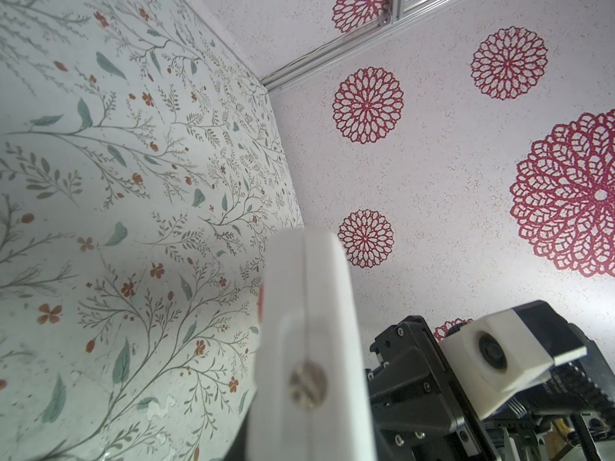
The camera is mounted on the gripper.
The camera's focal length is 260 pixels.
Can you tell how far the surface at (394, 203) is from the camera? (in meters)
The camera is 0.772 meters from the surface at (394, 203).
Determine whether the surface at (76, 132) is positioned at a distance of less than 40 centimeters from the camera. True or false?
true
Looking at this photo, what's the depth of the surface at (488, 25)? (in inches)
About 26.3 inches from the camera.
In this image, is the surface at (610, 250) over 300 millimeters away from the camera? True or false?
true
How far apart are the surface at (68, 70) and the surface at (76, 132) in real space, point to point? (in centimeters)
5.8 centimeters or so.
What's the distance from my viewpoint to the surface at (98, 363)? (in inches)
Roughly 8.0 inches from the viewpoint.
